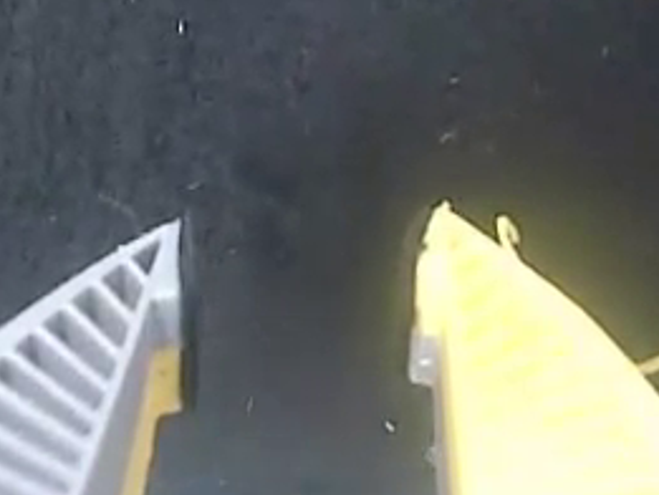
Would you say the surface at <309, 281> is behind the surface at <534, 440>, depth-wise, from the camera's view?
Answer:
Yes
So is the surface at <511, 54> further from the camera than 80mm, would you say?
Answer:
Yes
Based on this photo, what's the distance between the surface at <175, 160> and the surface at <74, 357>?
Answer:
Looks like 72mm.
